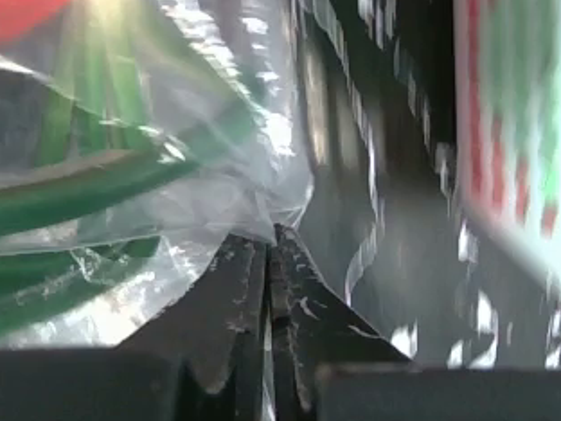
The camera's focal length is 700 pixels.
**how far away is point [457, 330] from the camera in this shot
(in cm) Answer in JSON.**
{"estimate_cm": 28.0}

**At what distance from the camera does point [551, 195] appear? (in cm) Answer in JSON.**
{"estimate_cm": 19.4}

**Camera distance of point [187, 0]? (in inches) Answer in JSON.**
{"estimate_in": 7.7}

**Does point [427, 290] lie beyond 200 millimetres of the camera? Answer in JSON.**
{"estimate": true}

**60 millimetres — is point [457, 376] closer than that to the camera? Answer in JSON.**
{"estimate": true}

